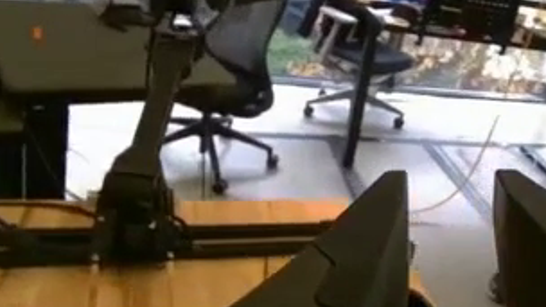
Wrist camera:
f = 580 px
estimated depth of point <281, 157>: 3.32 m
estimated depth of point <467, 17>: 2.64 m
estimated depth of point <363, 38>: 3.62 m
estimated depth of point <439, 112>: 4.30 m
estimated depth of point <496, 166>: 3.62 m
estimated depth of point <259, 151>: 3.33 m
